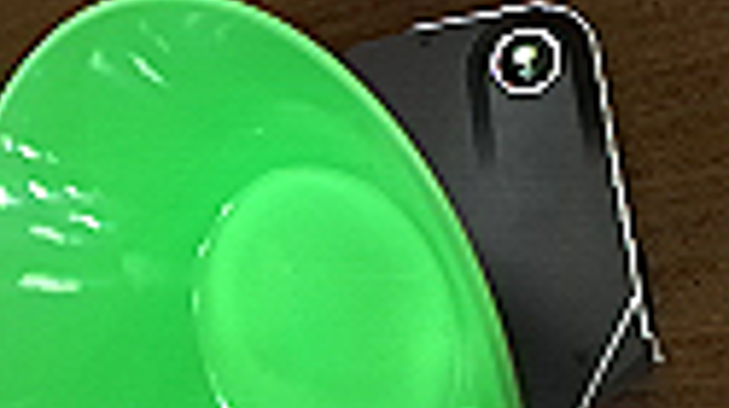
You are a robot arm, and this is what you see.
range to point (2, 154): 172 millimetres
less depth (point (288, 352) vs point (422, 2)): point (288, 352)
depth of point (370, 2): 812 millimetres
measured depth of point (364, 323): 164 millimetres
point (61, 102) distance from viewpoint: 165 millimetres
point (580, 352) camera distance: 416 millimetres
distance from point (61, 102) to point (422, 2): 695 millimetres
